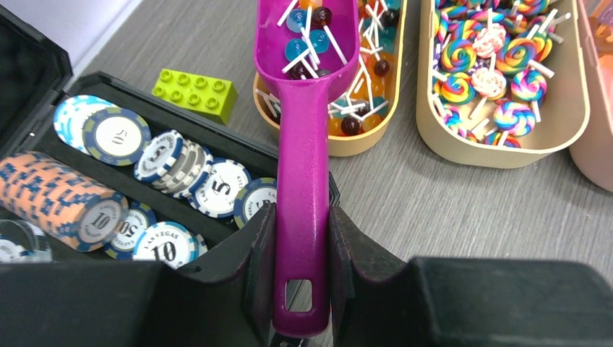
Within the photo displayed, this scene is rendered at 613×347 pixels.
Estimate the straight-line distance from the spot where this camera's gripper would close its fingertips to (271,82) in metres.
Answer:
0.067

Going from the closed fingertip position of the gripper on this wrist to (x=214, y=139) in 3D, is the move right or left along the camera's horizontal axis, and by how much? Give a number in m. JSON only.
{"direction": "left", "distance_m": 0.058}

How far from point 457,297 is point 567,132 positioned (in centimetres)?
23.7

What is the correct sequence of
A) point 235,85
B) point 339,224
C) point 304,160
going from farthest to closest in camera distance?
1. point 235,85
2. point 304,160
3. point 339,224

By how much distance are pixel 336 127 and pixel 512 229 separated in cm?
14.6

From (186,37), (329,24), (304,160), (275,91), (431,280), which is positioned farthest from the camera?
(186,37)

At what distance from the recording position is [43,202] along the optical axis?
0.176 meters

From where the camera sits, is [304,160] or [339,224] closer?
[339,224]

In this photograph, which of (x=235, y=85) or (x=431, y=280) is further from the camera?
(x=235, y=85)

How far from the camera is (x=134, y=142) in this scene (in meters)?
0.215

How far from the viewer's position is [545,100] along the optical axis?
0.237 metres

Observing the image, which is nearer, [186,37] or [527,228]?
[527,228]

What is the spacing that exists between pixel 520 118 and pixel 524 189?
0.053 m

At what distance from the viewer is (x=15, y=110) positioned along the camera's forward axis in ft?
0.712

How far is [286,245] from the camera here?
0.123 metres

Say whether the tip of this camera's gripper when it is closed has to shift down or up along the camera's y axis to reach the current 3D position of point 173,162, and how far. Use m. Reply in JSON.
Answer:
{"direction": "up", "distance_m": 0.026}

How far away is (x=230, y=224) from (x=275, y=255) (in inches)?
3.17

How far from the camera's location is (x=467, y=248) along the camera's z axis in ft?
0.725

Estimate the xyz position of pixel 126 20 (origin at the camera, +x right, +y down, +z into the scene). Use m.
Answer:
(-0.179, -0.154, 0.307)

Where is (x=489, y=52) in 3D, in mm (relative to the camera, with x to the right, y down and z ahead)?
(144, -97, 244)

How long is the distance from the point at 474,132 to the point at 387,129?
0.064 m

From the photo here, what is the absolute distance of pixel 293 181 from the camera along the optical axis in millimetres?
133

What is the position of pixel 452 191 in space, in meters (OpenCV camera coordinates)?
(0.110, 0.012, 0.234)

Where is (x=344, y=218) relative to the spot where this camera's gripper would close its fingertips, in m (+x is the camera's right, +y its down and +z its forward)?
(0.018, -0.001, -0.026)

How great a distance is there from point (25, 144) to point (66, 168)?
4.3cm

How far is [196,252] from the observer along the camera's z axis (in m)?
0.191

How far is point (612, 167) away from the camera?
20.2cm
